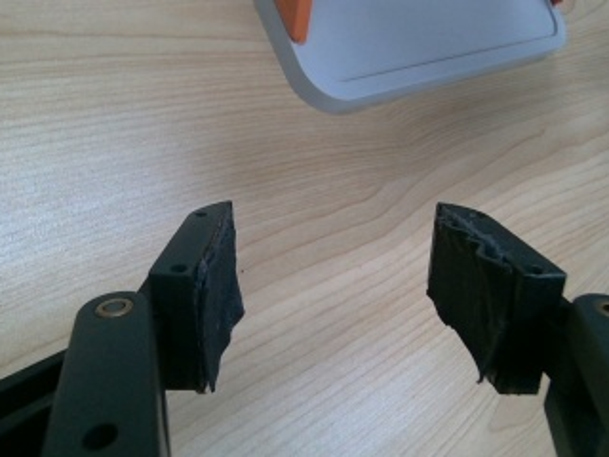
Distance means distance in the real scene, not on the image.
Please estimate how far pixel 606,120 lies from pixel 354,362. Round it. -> 30 centimeters
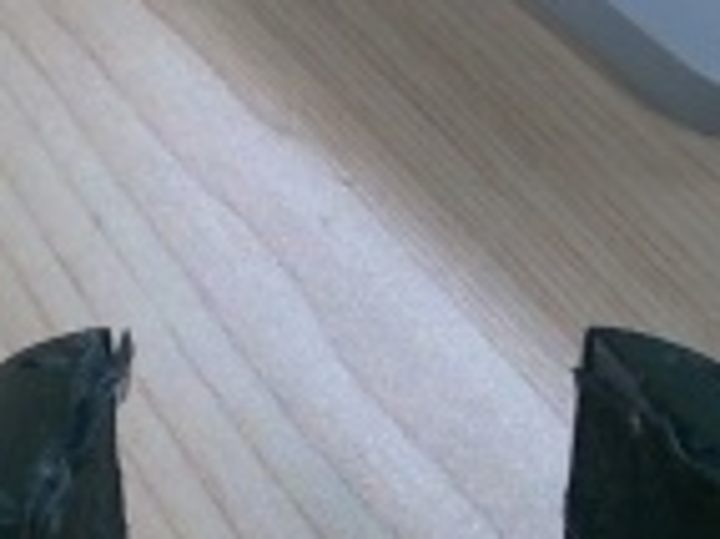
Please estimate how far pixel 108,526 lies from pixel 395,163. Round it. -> 10 centimeters
